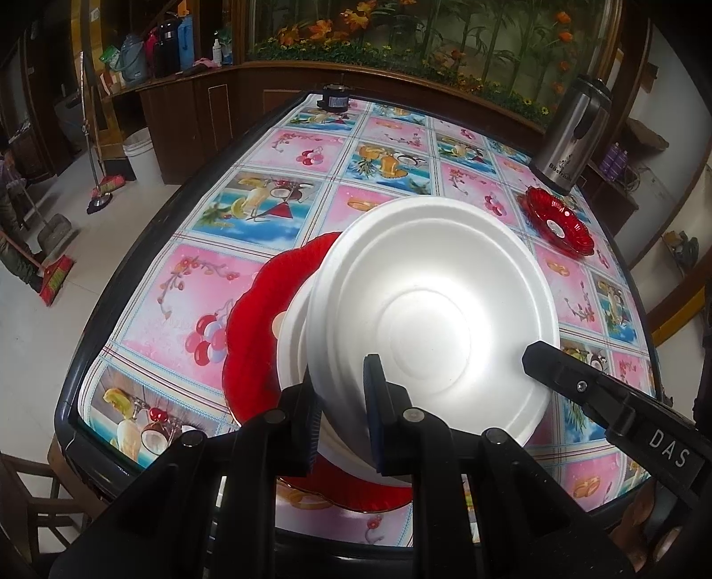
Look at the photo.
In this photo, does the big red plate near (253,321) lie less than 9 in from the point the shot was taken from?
Yes.
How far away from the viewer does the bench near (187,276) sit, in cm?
Roughly 23.8 cm.
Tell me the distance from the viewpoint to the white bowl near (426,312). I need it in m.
About 0.150 m from the camera.
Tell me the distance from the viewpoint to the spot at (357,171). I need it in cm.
Somewhere near 36.2 cm.
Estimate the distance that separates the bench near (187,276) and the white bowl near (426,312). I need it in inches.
Roughly 8.6 in in a straight line.
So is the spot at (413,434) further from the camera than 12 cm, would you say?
No.
